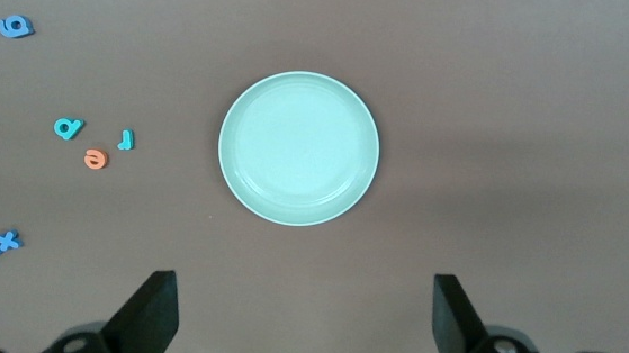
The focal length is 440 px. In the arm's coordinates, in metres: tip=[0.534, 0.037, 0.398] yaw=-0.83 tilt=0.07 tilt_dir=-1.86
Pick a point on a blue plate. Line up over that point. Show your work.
Blue plate: at (298, 148)
Where the gripper would land: (314, 116)
Offset right in the picture ≈ -0.021 m
Offset up in the picture ≈ -0.042 m
Picture right, in the arm's axes = (cos(yaw), sin(yaw)) = (cos(-0.83), sin(-0.83)) = (0.675, -0.738)
Picture up, in the arm's axes = (-sin(yaw), cos(yaw)) = (0.738, 0.675)
Move = offset right * picture right + offset up * picture up = -0.021 * (0.675, -0.738) + (-0.042) * (0.738, 0.675) = (-0.045, -0.013) m
Goal = tip + move = (0.534, 0.037) + (-0.045, -0.013) = (0.489, 0.024) m
Distance to move = sqrt((-0.045)^2 + (-0.013)^2) = 0.047 m
Lined up to begin with (within 0.02 m)? 0.047 >= 0.02, so no
